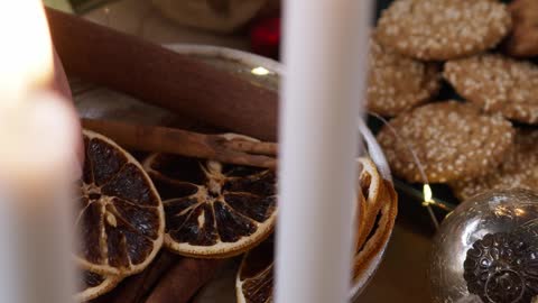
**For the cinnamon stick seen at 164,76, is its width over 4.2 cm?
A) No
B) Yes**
A

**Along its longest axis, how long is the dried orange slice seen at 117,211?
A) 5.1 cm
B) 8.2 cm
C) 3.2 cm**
A

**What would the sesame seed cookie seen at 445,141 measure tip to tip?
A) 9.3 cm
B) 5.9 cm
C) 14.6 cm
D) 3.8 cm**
B

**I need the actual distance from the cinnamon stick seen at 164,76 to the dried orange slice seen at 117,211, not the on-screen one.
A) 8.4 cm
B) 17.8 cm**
A

